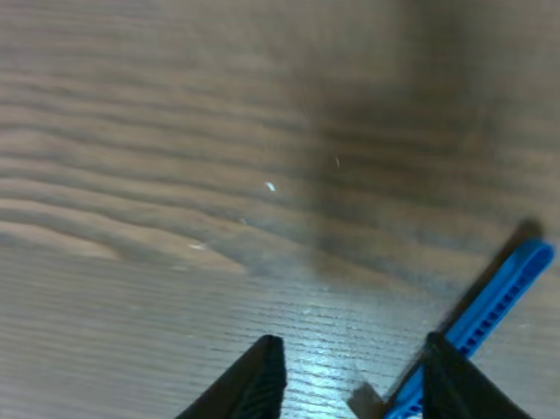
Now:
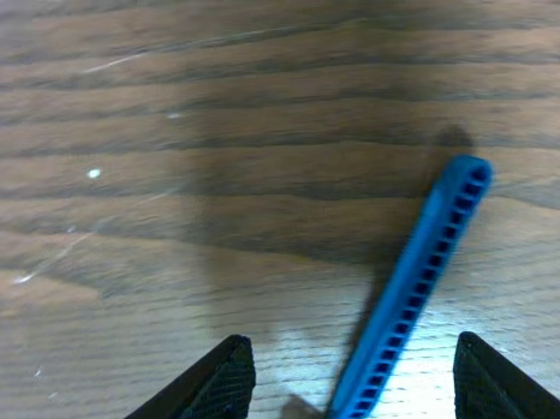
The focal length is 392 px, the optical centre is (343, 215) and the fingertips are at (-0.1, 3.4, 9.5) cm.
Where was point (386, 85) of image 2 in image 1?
[489, 178]
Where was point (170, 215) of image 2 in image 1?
[314, 228]
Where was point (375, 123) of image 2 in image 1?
[476, 201]
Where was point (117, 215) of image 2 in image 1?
[278, 219]
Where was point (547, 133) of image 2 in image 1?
out of view
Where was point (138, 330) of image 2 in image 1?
[266, 305]
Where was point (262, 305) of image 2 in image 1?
[362, 309]
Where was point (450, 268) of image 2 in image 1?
[507, 316]
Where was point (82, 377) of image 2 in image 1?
[215, 329]
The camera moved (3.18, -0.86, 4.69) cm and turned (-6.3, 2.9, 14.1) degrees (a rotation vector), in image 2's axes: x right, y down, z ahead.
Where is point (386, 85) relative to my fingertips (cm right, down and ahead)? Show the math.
Match in image 1: (489, 178)
Lens distortion: small
Corrected for the turn = (489, 178) rotated by (6.3, -2.9, -14.1) degrees = (451, 103)
Parallax in x = 451 - 386 = 65 px
Pixels from centre = 451 - 343 = 108 px
Depth = (focal length × move right - pixels from centre × move ahead) / parallax = (392 × 3.18 - 108 × 4.69) / 65 = (1246.56 - 506.52) / 65 = 740.04 / 65 = 11.4 cm
Right of the camera = (x - centre x) × depth / focal length = (386 - 343) × 11.4 / 392 = 1.3 cm
Down from the camera = (y - centre y) × depth / focal length = (85 - 215) × 11.4 / 392 = -3.8 cm
From the fingertips = (right, down, depth) - fingertips = (1.3, -3.8, 11.4) - (-0.1, 3.4, 9.5) = (1.4, -7.2, 1.9) cm
Between the fingers? no
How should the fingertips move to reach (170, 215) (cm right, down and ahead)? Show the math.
Match in image 1: (314, 228)
Lens distortion: small
Corrected for the turn = (314, 228) rotated by (6.3, -2.9, -14.1) degrees = (293, 194)
Parallax in x = 293 - 170 = 123 px
Pixels from centre = 293 - 343 = -50 px
Depth = (focal length × move right - pixels from centre × move ahead) / parallax = (392 × 3.18 - (-50) × 4.69) / 123 = (1246.56 - (-234.5)) / 123 = 1481.06 / 123 = 12.0 cm
Right of the camera = (x - centre x) × depth / focal length = (170 - 343) × 12.0 / 392 = -5.3 cm
Down from the camera = (y - centre y) × depth / focal length = (215 - 215) × 12.0 / 392 = 0.0 cm
From the fingertips = (right, down, depth) - fingertips = (-5.3, 0.0, 12.0) - (-0.1, 3.4, 9.5) = (-5.2, -3.4, 2.5) cm
Between the fingers? no
